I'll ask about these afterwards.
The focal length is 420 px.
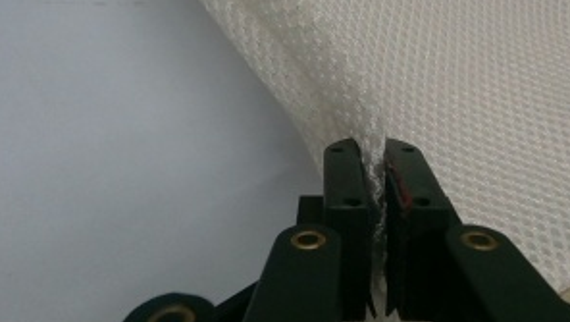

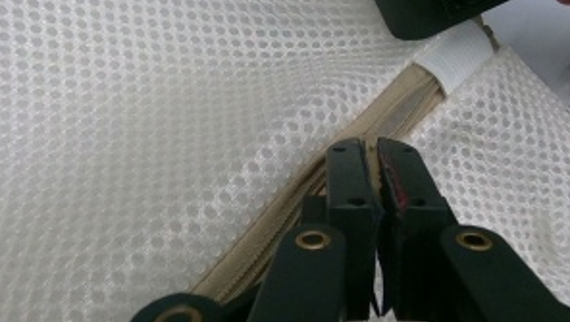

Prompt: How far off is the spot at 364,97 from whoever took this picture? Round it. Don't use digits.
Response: Twelve centimetres

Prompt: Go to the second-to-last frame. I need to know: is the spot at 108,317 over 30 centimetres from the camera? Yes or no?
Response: No

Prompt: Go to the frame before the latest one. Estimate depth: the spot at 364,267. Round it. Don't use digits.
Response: Eight centimetres

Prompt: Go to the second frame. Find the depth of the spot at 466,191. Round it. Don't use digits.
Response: Twelve centimetres

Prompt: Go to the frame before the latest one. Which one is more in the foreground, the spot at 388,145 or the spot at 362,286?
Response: The spot at 362,286

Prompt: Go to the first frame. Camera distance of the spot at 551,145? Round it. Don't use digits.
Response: Sixteen centimetres

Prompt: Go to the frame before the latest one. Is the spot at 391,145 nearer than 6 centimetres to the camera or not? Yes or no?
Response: No

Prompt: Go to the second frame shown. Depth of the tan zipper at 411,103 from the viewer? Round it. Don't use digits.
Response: Thirteen centimetres

